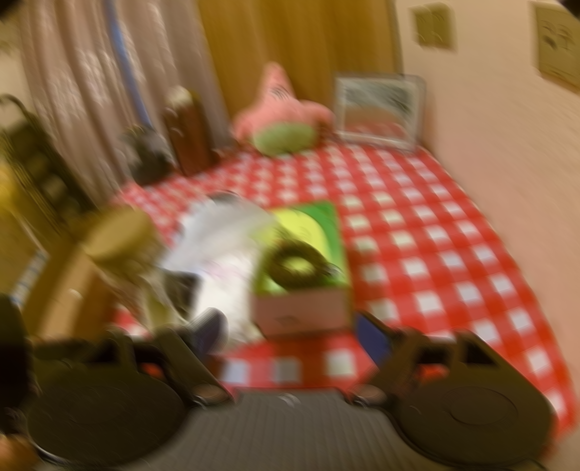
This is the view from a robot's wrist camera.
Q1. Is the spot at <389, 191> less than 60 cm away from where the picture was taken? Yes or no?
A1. yes

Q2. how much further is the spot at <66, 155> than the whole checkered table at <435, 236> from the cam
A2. about 123.7 cm

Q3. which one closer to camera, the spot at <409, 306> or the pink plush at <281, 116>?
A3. the spot at <409, 306>

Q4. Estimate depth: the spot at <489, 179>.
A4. about 33.1 cm

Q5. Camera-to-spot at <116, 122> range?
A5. about 143.5 cm

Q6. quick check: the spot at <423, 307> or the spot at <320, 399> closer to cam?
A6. the spot at <320, 399>

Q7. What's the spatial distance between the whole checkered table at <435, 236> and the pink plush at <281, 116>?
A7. about 42.1 cm

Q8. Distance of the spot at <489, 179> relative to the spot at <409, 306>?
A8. about 25.5 cm

